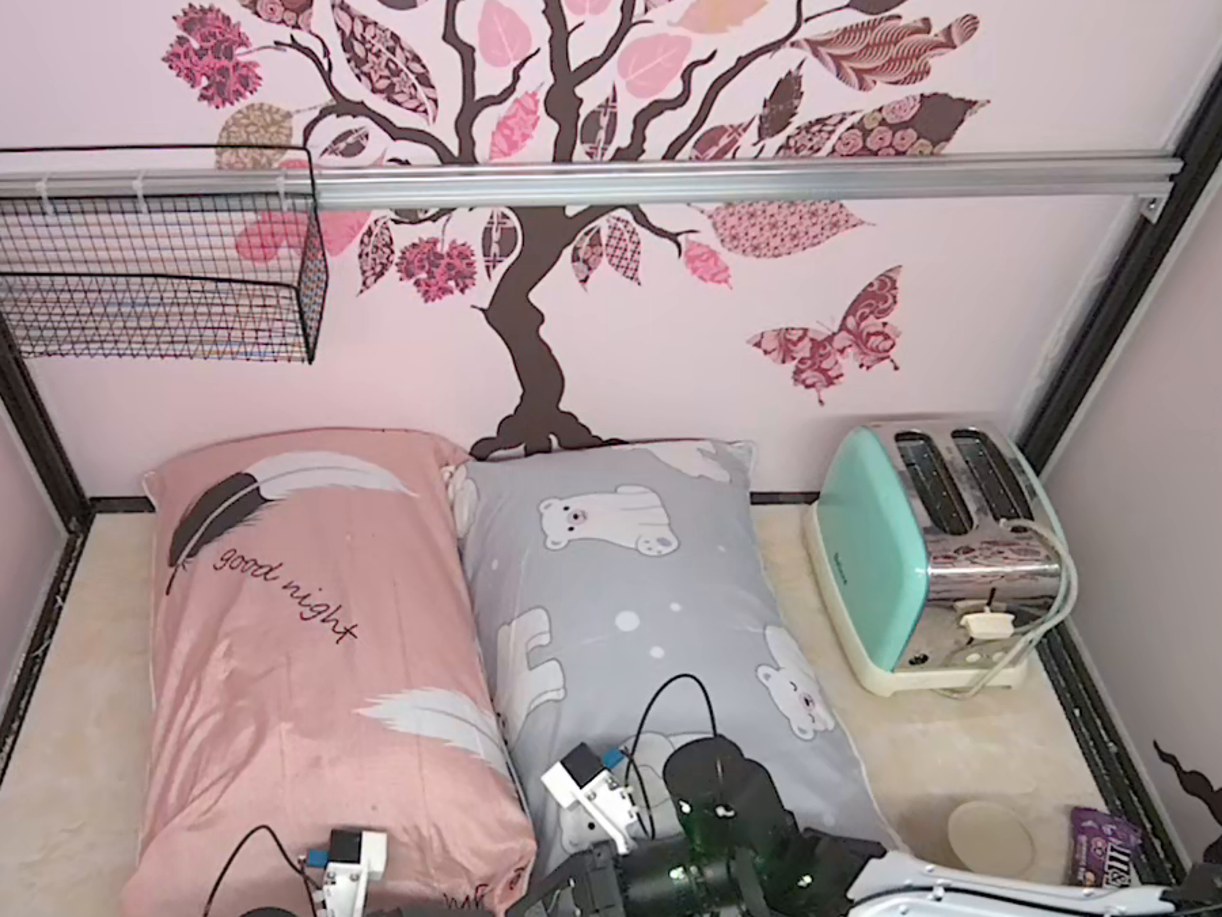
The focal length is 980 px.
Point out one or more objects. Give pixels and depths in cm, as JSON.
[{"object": "horizontal aluminium rail back", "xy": [144, 182], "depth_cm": 92.7}, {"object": "black wire basket", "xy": [122, 262], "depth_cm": 97.8}]
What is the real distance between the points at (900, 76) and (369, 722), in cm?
75.7
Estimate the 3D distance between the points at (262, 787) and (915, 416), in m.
0.890
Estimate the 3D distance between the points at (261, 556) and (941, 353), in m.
0.814
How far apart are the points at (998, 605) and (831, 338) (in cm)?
36.9
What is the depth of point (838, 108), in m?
0.920
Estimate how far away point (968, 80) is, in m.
0.904
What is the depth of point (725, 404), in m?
1.202
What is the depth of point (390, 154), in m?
0.949
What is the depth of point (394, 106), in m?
0.910
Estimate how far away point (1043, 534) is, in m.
0.946
